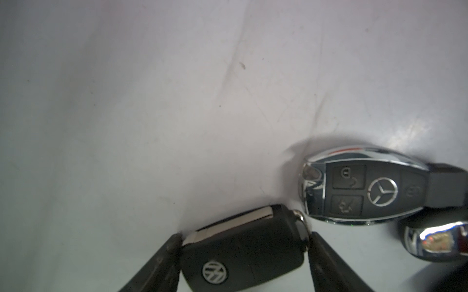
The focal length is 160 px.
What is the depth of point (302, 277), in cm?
10.0
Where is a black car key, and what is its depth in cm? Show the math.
Pixel: (251, 247)
Edges: (182, 271), (304, 231)
Size in pixels = √((304 − 182)² + (271 − 231)²) = 128 px
Real size ≈ 6.4 cm
Distance = focal length × real size / size in pixels = 160 × 6.4 / 128 = 8.0 cm
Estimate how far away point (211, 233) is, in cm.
8.2
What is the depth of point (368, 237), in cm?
9.5
